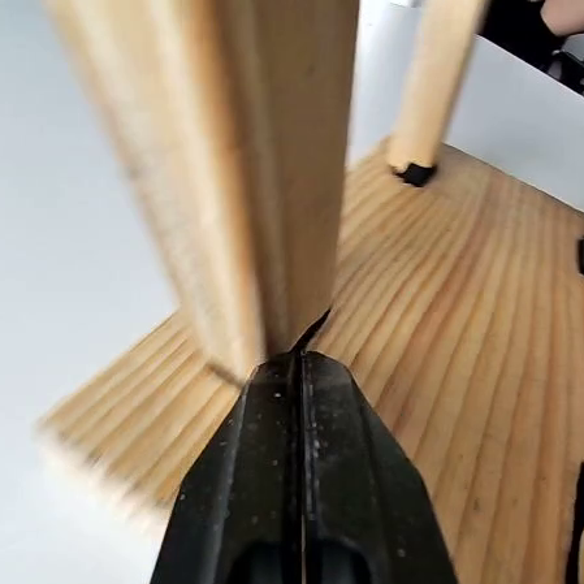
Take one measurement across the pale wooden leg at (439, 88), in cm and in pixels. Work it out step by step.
Real size ≈ 2.1 cm
Edge pixels: (408, 78), (457, 94)
Size in pixels = √((457 − 408)² + (94 − 78)²) = 52 px
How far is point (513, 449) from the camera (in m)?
0.103
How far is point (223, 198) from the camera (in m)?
0.057
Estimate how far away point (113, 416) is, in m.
0.089
